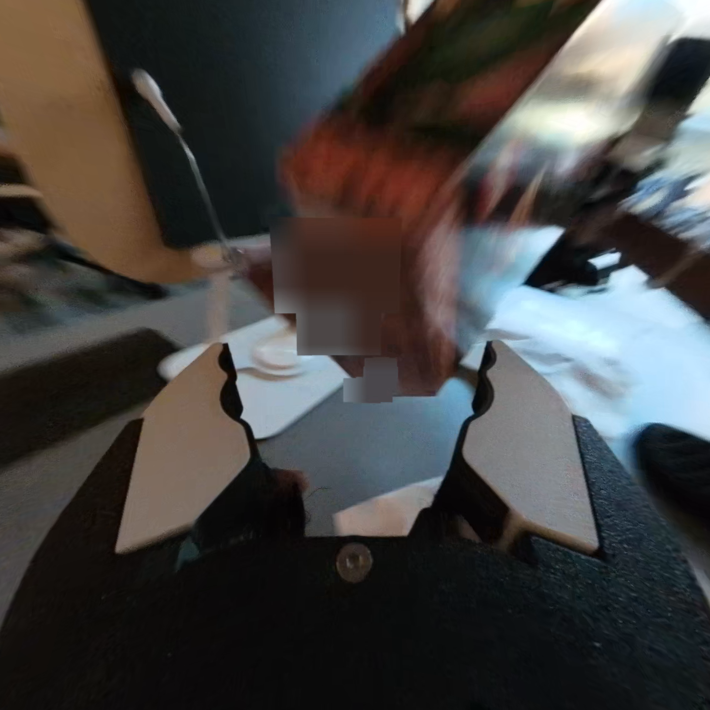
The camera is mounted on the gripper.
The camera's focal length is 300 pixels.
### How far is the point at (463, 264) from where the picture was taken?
approx. 109 millimetres

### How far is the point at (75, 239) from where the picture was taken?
approx. 149 millimetres

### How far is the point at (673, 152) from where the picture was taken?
approx. 287 millimetres

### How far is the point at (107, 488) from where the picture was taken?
approx. 66 millimetres

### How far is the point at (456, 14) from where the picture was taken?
approx. 103 millimetres

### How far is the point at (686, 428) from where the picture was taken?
approx. 374 millimetres

